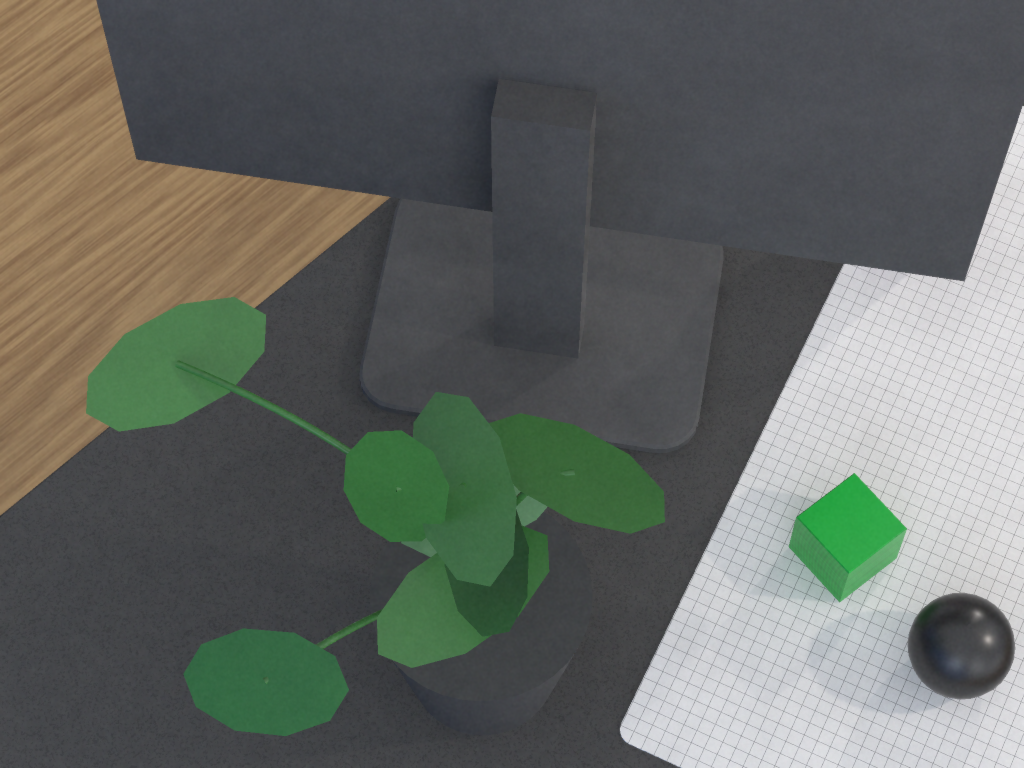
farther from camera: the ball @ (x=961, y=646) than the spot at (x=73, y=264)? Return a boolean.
false
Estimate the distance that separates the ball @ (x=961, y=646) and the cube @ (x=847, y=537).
about 10 cm
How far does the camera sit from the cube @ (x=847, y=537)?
about 150 cm
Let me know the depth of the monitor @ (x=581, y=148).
about 138 cm
